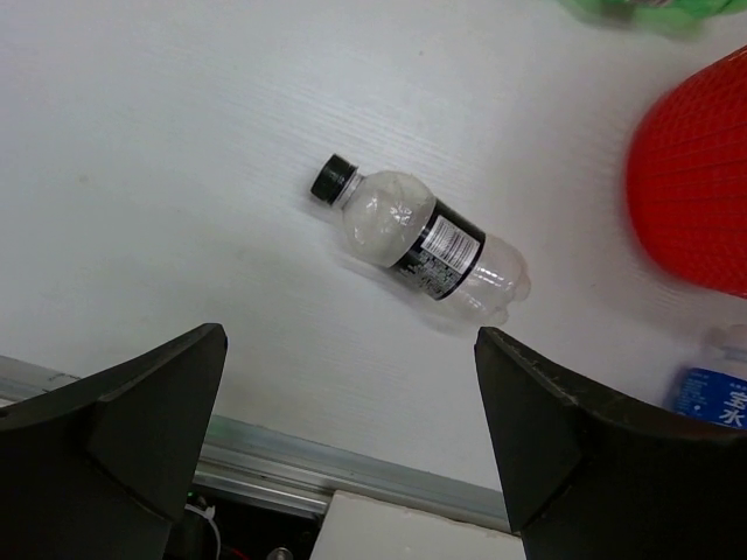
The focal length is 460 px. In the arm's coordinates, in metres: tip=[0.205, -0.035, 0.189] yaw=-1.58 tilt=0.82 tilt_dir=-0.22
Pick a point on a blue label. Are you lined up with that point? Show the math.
Blue label: pixel (712, 396)
Going straight down, the gripper lands at: (304, 285)
Offset right in the picture ≈ 0.314 m
Offset up in the picture ≈ -0.089 m
Picture right, in the arm's axes = (cos(yaw), sin(yaw)) = (cos(-1.58), sin(-1.58)) = (-0.009, -1.000)
Picture up, in the arm's axes = (-sin(yaw), cos(yaw)) = (1.000, -0.009)
Move = offset right × picture right + offset up × picture up = 0.314 × (-0.009, -1.000) + (-0.089) × (1.000, -0.009) = (-0.092, -0.313) m
New position = tip + move = (0.205, -0.035) + (-0.092, -0.313) = (0.113, -0.348) m
Length of the move = √((-0.092)² + (-0.313)²) = 0.326 m
Lined up (within 0.02 m)? 0.326 ≥ 0.02, so no
